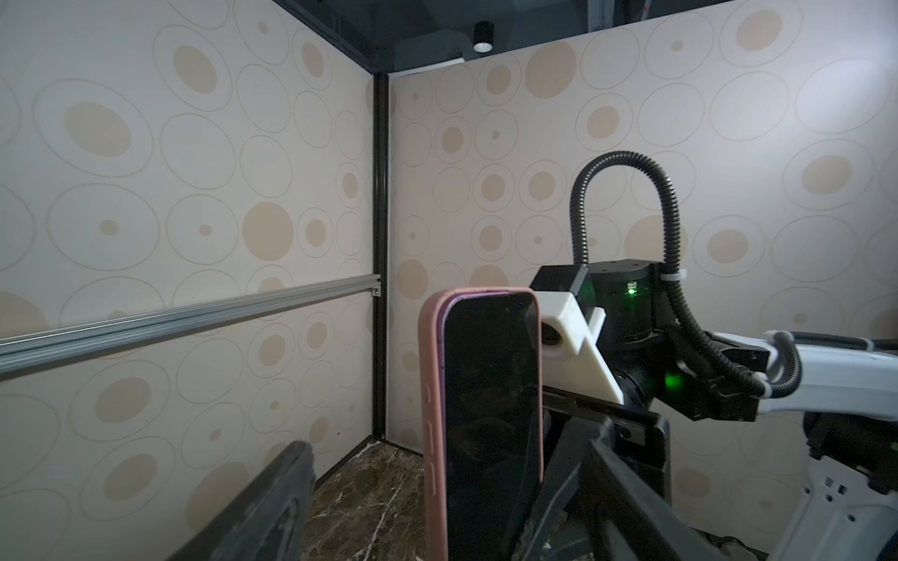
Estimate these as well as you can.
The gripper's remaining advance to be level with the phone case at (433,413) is 2 cm.
